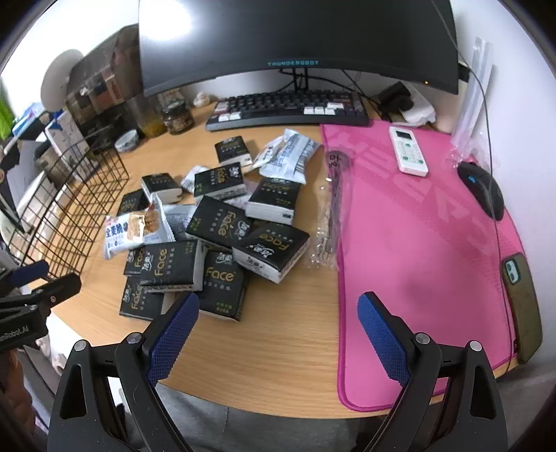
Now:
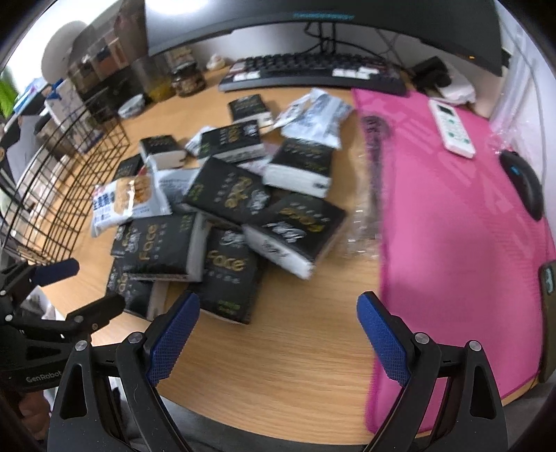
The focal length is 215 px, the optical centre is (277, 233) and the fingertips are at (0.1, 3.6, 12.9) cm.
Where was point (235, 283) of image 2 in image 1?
[228, 290]
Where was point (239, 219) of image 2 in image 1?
[229, 244]
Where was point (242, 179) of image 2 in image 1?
[229, 213]
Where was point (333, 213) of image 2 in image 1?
[297, 235]
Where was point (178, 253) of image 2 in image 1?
[186, 269]
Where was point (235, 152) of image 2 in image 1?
[223, 191]
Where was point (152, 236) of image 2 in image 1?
[163, 258]
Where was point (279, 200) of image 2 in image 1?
[258, 228]
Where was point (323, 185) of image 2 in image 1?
[290, 215]
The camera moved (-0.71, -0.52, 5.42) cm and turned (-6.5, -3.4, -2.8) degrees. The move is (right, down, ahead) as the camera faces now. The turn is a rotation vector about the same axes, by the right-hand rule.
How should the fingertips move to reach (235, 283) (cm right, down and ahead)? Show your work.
Match in image 1: (228, 290)
Lens distortion: small
Without the rotation = (228, 290) rotated by (6.5, 3.4, 2.8) degrees = (240, 262)
Disparity in y = 262 - 283 = -21 px
Pixels from centre = 262 - 233 = 29 px
Depth = (focal length * move down - pixels from centre * move ahead) / disparity = (215 * (-0.52) - 29 * 5.42) / (-21) = (-111.8 - 157.18) / (-21) = -268.98 / (-21) = 12.8 cm
Right of the camera ~ -2.6 cm
Down from the camera ~ 3.1 cm
Offset = (right, down, depth) - fingertips = (-2.6, 3.1, 12.8) - (0.1, 3.6, 12.9) = (-2.7, -0.5, -0.1) cm
Between the fingers? maybe
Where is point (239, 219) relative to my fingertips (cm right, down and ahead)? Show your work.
Match in image 1: (229, 244)
Lens distortion: small
Without the rotation = (229, 244) rotated by (6.5, 3.4, 2.8) degrees = (242, 218)
Disparity in x = 242 - 239 = 3 px, too small to triangulate
Depth ~ 15.3 cm
Right of the camera = (x - centre x) * depth / focal length = (239 - 277) * 15.3 / 215 = -2.7 cm
Down from the camera = (y - centre y) * depth / focal length = (219 - 233) * 15.3 / 215 = -1.0 cm
Offset = (right, down, depth) - fingertips = (-2.7, -1.0, 15.3) - (0.1, 3.6, 12.9) = (-2.8, -4.6, 2.4) cm
Between the fingers? no
